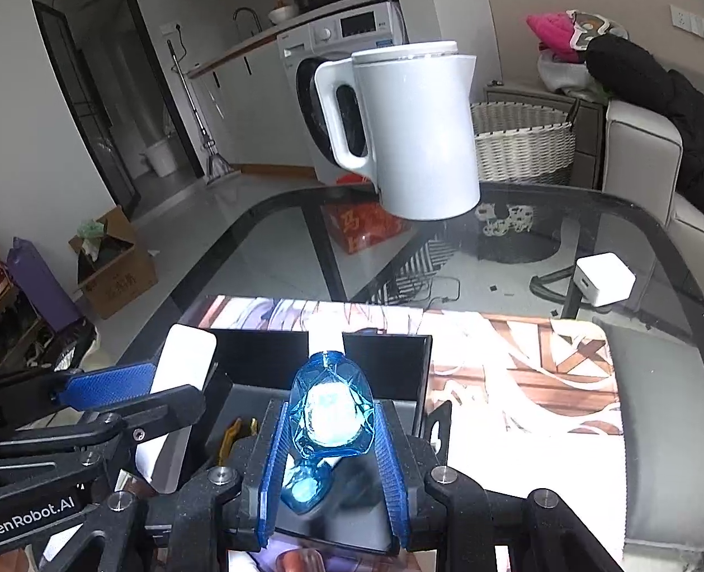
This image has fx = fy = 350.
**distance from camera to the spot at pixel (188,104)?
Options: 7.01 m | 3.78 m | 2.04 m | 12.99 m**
2.04 m

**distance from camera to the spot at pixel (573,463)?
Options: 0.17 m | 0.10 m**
0.17 m

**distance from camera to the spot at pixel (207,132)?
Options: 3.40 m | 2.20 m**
2.20 m

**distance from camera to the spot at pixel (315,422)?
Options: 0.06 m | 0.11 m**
0.11 m

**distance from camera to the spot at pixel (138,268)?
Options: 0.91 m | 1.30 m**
1.30 m

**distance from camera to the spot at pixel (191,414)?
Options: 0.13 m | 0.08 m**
0.13 m

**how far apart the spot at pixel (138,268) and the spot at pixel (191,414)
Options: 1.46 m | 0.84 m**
1.46 m

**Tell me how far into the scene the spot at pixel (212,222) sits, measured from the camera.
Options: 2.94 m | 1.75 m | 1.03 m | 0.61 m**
1.75 m

